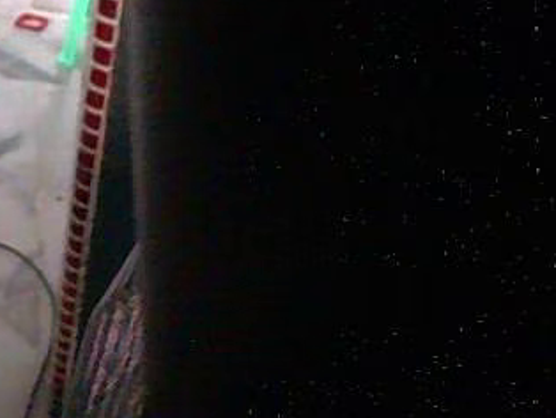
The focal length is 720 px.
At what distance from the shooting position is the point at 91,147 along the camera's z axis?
1.746ft

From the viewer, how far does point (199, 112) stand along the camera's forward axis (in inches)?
2.01

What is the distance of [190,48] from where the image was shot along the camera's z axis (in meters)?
0.049

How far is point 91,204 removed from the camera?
1.844 feet

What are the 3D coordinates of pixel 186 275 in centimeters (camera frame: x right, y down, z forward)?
(-0.7, 0.5, 5.9)

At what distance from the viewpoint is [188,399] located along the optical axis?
63 millimetres

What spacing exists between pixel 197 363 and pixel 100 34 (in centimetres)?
44.0

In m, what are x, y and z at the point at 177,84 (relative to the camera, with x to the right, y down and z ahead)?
(-0.007, -0.009, 0.051)

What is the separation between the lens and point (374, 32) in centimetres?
4.9

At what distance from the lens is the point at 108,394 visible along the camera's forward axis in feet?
0.243

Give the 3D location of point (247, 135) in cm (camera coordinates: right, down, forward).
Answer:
(-0.2, -0.5, 5.1)

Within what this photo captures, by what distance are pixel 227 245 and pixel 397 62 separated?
0.063 feet

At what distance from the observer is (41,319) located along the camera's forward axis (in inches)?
39.98

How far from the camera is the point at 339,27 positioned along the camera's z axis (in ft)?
0.161
